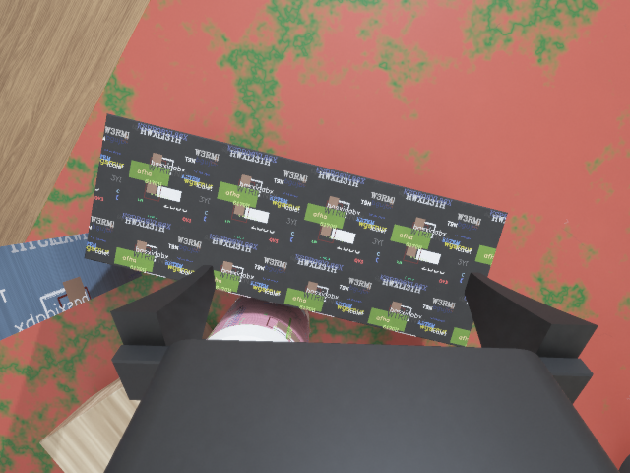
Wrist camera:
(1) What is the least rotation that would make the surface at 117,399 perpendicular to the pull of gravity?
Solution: approx. 1°
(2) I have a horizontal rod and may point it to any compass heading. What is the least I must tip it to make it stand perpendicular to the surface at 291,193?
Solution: approx. 90°
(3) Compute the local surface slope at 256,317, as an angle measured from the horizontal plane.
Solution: approx. 90°
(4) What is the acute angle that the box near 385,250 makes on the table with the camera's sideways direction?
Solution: approx. 14°
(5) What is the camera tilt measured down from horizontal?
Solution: approx. 83°
